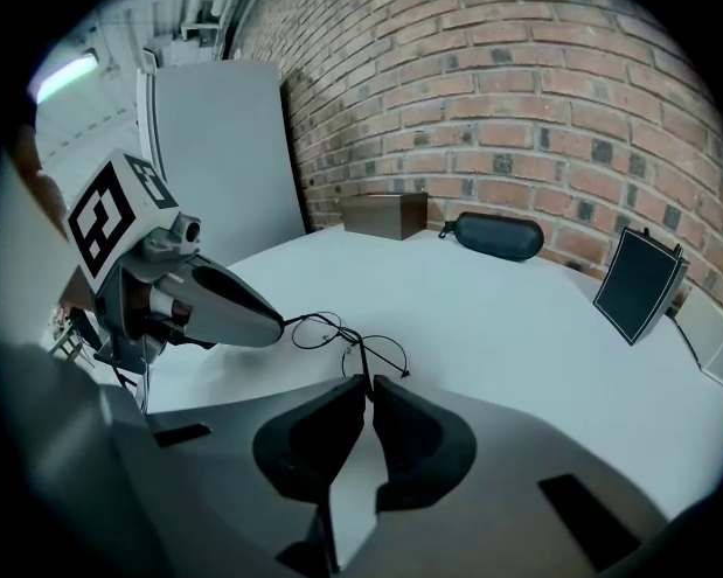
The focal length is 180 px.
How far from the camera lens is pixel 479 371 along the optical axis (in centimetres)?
12.2

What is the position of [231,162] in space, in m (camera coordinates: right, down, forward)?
(-0.477, -0.460, 0.484)

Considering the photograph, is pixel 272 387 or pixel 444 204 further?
pixel 444 204

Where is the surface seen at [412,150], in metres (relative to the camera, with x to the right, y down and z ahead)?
(0.125, -0.347, 0.362)

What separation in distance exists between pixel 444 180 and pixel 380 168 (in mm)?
200

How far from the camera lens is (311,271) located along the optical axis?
0.313m

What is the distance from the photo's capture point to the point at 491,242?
0.261 metres

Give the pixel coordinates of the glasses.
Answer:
(343, 339)

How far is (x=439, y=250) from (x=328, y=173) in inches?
21.65

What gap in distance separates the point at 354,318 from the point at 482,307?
0.152 m

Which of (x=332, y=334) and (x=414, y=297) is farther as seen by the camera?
(x=414, y=297)

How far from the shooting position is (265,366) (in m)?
0.158

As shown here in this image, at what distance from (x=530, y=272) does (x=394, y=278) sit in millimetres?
233

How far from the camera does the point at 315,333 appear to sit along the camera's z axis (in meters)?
0.189

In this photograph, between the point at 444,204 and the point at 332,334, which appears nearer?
the point at 332,334

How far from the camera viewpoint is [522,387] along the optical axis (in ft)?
0.327

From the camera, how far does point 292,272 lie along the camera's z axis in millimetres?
321

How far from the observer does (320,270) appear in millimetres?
314
